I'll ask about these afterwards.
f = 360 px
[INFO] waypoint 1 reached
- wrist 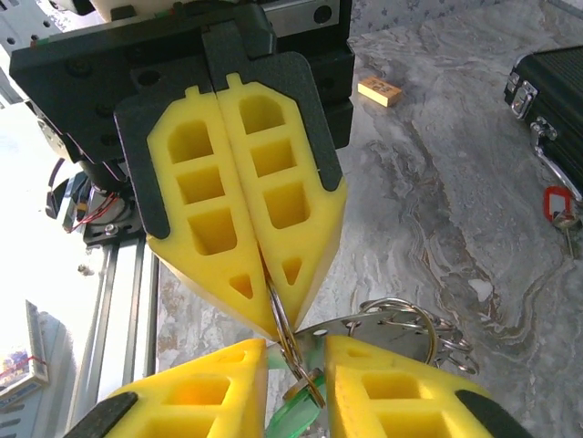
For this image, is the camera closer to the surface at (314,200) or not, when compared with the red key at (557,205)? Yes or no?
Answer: yes
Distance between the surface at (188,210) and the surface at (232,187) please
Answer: 1.2 centimeters
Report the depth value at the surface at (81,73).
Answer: 9.9 centimeters
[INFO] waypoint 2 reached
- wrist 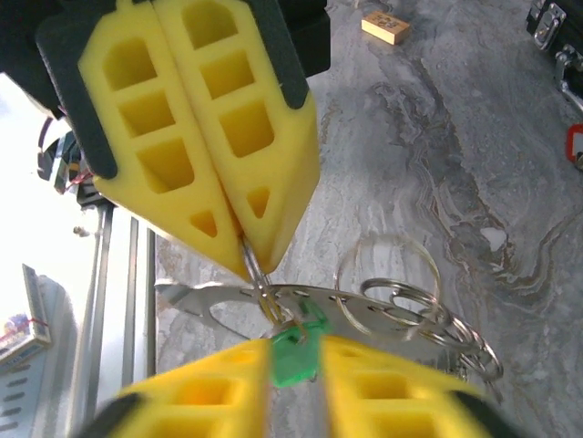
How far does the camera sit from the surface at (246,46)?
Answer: 7.7 centimeters
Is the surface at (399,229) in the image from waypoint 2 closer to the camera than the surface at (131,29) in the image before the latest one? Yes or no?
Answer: no
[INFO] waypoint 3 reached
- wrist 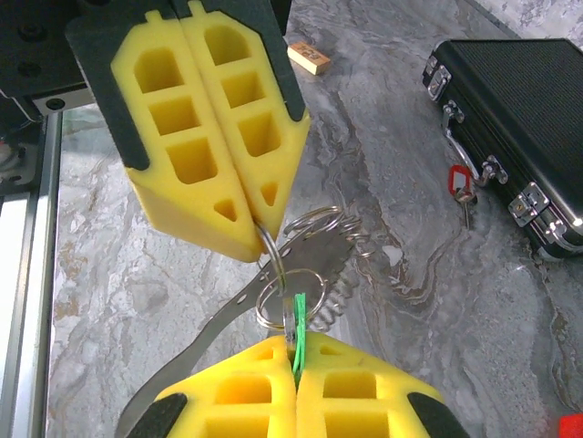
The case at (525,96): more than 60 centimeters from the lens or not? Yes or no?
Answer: no
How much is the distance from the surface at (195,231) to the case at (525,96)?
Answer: 43.2 centimeters
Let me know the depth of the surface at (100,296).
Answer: 28.7 centimeters
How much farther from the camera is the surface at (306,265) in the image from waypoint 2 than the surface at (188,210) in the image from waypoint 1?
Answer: 22.0 centimeters
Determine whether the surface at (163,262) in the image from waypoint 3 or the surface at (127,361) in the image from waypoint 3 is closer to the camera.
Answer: the surface at (127,361) in the image from waypoint 3
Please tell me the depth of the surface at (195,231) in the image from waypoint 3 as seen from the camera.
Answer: 9.5 centimeters
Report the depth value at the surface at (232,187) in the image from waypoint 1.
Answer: 8.8 centimeters
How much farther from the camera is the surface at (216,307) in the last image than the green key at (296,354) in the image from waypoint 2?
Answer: 18.1 centimeters
